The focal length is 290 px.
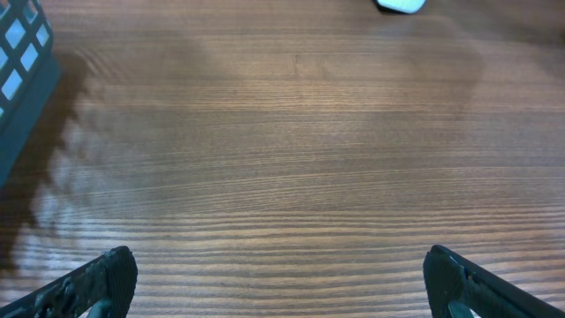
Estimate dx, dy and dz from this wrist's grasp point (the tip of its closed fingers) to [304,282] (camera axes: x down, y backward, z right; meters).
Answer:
(0.060, -0.124, 0.017)

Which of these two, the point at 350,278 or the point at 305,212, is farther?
the point at 305,212

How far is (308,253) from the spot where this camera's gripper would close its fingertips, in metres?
0.144

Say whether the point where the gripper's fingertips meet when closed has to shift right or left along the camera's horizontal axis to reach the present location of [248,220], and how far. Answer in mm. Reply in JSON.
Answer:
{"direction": "left", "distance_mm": 29}

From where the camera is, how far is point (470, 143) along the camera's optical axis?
0.318m

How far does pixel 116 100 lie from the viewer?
0.304 m

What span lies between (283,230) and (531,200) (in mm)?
251

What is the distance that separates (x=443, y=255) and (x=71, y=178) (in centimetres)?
28.5

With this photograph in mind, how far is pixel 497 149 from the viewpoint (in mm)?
316

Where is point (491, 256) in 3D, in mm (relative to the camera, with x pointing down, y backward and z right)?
(84, -245, 180)

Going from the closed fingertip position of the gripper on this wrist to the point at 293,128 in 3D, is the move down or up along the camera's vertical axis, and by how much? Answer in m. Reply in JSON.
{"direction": "up", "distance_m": 0.067}

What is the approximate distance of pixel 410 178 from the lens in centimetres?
28.3

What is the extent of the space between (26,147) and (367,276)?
323 mm

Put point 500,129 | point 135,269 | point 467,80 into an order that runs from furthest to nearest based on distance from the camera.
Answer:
point 467,80, point 500,129, point 135,269

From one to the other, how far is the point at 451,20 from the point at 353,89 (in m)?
0.271

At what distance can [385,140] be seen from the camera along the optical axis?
309 millimetres

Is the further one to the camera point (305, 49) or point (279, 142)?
point (305, 49)

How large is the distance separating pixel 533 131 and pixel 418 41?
7.61 inches

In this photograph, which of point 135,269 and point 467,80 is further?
point 467,80

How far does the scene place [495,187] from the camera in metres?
0.287

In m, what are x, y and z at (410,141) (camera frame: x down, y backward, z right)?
(-0.019, -0.311, 0.139)

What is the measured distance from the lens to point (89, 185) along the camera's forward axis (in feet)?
0.809

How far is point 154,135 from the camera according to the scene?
0.927 ft

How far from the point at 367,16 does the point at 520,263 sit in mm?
384

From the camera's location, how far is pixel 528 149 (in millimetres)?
321

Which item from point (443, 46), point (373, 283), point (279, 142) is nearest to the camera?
point (373, 283)

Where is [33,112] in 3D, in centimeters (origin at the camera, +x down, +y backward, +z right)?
(-4.5, -27.1, -23.9)
